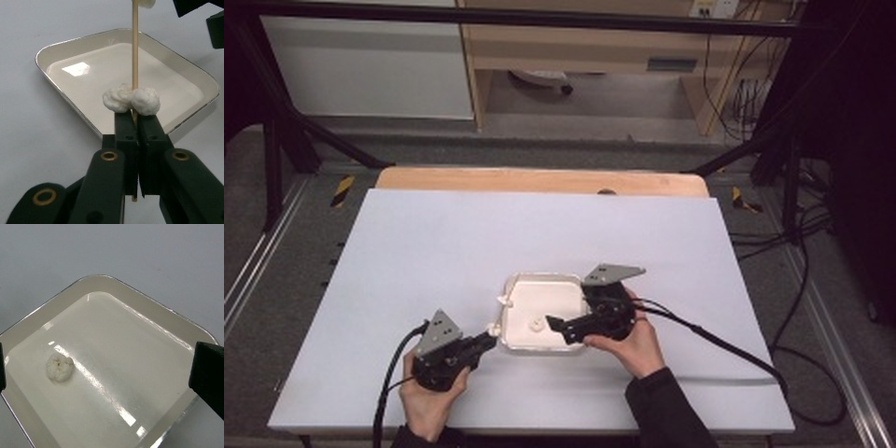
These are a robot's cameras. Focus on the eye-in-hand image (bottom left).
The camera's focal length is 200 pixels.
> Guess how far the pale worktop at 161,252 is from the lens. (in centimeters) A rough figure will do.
26 centimetres.
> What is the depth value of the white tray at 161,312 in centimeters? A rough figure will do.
19 centimetres.
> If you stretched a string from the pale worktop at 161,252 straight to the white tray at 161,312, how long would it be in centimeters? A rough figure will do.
11 centimetres.
